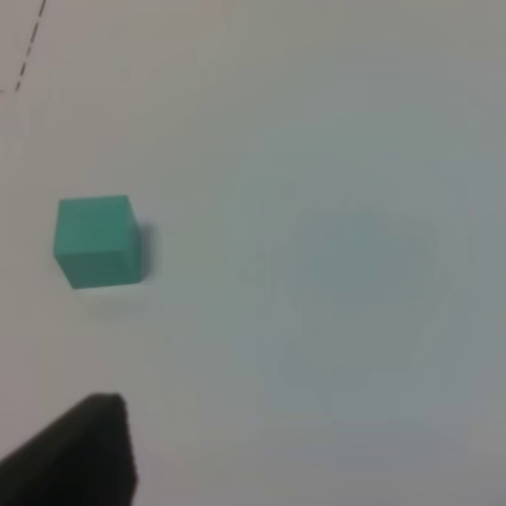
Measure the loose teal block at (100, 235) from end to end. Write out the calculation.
Actual size ~ 5.5 cm
Opposite edges: (98, 197), (104, 286)
Apparent size = sqrt((104 - 98)**2 + (286 - 197)**2) = 89 px
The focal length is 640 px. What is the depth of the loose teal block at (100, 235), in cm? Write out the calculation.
Depth = focal length * actual size / apparent size = 640 * 5.5 / 89 = 39.6 cm
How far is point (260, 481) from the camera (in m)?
0.345
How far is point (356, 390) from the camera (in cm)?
37.7
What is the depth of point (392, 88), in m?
0.528
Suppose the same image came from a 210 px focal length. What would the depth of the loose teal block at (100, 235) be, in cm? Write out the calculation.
Depth = focal length * actual size / apparent size = 210 * 5.5 / 89 = 13.0 cm
